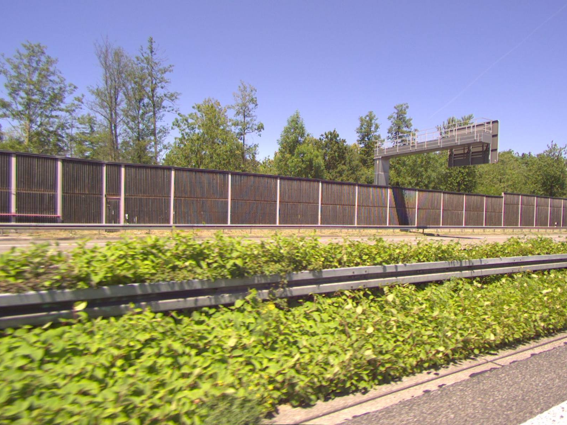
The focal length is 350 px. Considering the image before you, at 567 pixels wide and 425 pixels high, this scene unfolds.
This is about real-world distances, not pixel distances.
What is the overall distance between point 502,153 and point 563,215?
640 inches

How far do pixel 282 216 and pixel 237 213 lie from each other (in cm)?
384

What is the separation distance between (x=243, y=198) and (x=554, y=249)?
20.3 metres

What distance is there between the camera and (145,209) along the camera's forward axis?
22.6 metres

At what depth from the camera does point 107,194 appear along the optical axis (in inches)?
844

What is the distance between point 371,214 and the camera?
3227 centimetres

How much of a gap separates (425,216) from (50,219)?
3222 cm

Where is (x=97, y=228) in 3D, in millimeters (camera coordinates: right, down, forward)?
(-11160, 929, 21133)

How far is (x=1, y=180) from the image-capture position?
18436 millimetres

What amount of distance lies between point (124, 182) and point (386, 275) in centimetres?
2051

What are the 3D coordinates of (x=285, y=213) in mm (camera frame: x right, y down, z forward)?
(132, 30, 27666)

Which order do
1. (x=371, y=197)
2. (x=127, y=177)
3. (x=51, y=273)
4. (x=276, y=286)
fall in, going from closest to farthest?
1. (x=51, y=273)
2. (x=276, y=286)
3. (x=127, y=177)
4. (x=371, y=197)

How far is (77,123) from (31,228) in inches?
382

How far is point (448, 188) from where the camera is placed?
138 ft

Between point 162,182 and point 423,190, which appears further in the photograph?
point 423,190

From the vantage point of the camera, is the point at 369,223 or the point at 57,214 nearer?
the point at 57,214

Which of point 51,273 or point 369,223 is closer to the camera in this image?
point 51,273

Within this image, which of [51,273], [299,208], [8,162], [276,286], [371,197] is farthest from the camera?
[371,197]

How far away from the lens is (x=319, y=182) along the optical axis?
29.3 meters

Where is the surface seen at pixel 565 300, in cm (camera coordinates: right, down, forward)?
(427, 128, 522)

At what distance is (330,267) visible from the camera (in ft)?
15.5

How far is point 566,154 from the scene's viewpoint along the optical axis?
5233cm

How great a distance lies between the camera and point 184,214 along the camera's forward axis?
23.8 meters
